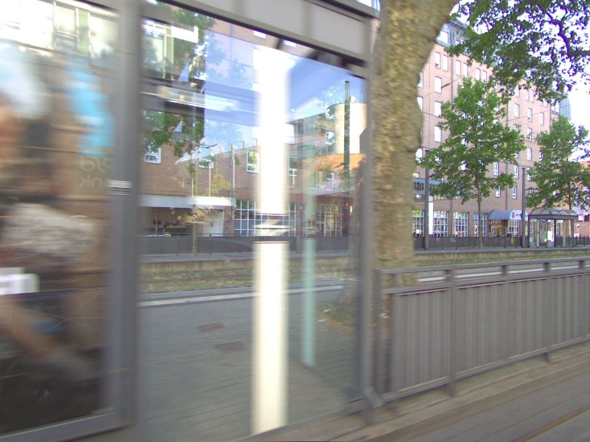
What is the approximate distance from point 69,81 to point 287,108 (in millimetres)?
1081

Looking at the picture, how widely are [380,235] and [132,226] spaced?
143 inches

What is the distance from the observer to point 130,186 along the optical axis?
1687mm

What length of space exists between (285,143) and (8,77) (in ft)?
4.12

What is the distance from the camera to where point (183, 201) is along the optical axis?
1.81 m

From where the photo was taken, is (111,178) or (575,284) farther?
(575,284)

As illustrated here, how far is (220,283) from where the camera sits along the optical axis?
9.76m

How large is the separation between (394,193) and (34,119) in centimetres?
407

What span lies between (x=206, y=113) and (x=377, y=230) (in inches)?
100.0

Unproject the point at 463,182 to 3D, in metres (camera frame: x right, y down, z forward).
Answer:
(11.98, -2.60, 25.25)

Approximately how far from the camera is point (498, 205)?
4781cm

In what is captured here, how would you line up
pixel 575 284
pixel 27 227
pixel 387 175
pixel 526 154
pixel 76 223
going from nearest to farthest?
pixel 27 227 < pixel 76 223 < pixel 575 284 < pixel 387 175 < pixel 526 154

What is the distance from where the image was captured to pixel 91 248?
1569 millimetres

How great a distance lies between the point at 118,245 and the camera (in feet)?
5.47

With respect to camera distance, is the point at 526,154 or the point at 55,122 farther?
the point at 526,154

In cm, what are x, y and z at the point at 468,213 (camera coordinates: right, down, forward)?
(2169, -90, 4455)

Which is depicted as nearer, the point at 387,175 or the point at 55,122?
the point at 55,122

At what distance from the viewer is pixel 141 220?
1777 millimetres

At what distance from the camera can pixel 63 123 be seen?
4.99ft

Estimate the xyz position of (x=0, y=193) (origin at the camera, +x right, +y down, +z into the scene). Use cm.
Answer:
(-108, -10, 138)

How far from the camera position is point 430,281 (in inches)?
315

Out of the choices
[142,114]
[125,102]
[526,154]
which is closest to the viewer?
[125,102]

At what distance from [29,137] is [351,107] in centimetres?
177
